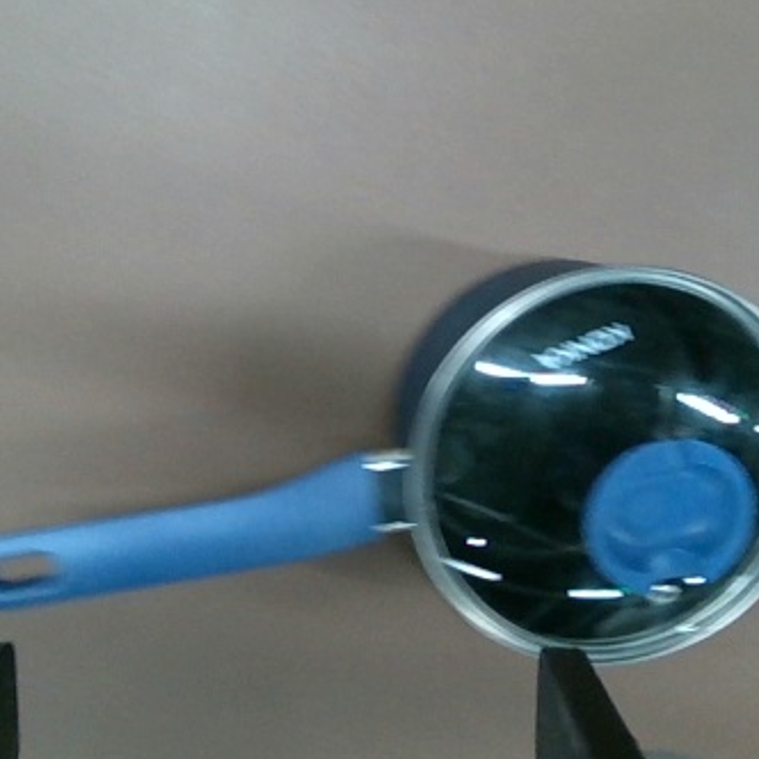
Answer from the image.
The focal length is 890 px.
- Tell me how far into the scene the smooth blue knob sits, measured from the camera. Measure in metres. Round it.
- about 0.32 m
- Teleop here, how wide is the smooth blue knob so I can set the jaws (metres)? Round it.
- about 0.07 m
